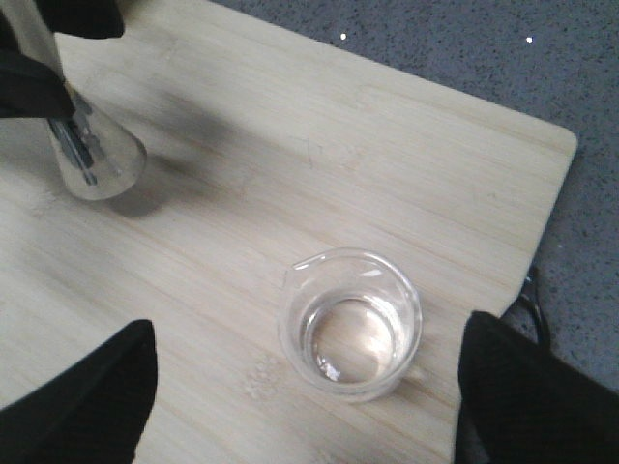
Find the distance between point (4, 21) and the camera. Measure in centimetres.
14.4 centimetres
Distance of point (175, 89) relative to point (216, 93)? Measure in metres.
0.026 metres
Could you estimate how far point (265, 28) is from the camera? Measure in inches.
12.0 inches
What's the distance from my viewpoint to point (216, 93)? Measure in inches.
11.2 inches
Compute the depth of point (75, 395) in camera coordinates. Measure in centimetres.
7.9 centimetres
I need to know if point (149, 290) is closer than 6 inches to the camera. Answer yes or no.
no
